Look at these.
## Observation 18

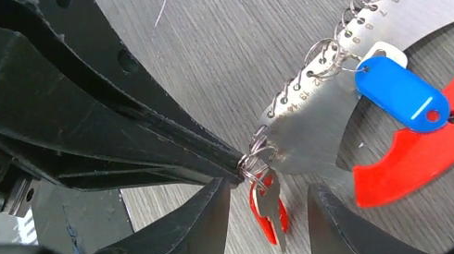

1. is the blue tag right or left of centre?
right
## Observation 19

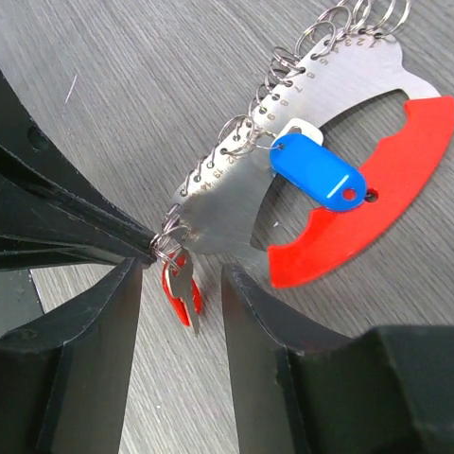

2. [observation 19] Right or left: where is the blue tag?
right
